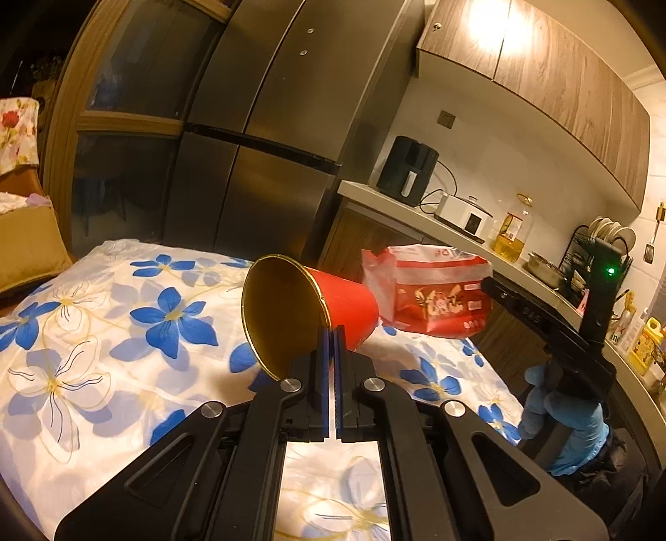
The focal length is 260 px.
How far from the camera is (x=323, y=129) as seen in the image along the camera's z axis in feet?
2.304

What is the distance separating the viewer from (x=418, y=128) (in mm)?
1198

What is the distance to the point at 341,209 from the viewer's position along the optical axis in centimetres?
90.1

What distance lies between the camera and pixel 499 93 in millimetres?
796

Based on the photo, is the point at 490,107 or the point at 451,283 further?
the point at 490,107

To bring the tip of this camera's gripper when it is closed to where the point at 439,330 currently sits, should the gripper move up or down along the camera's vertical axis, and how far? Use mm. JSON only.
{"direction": "down", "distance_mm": 24}

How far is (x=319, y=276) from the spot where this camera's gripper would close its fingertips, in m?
0.034

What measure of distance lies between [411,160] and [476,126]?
0.547 m

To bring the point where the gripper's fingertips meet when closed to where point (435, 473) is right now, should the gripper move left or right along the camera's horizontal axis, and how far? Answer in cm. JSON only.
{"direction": "right", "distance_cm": 2.5}

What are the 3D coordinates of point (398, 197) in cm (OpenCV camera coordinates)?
(30.0, -33.2, 108.1)

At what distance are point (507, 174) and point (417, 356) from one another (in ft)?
4.415

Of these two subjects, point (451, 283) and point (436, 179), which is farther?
point (436, 179)

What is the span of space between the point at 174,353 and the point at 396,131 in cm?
143.3

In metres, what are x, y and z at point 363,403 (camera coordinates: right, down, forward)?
(0.011, 0.043, 0.076)

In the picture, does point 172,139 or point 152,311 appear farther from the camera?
point 172,139

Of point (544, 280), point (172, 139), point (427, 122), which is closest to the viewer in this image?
point (172, 139)

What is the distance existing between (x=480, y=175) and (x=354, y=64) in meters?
0.954

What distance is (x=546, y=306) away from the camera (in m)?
0.760

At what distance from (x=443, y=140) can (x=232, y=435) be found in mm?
1505

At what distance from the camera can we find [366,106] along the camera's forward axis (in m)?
0.706

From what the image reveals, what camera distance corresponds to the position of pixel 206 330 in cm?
24.1

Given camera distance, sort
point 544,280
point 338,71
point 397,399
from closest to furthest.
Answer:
point 397,399, point 338,71, point 544,280

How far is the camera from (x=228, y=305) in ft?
0.970

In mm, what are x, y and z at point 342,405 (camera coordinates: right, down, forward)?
(4, 43, 75)

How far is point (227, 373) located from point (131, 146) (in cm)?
103.8

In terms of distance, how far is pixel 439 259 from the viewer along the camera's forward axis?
0.250 m

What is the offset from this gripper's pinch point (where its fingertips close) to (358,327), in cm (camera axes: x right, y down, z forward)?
(1.7, -0.1, 2.3)
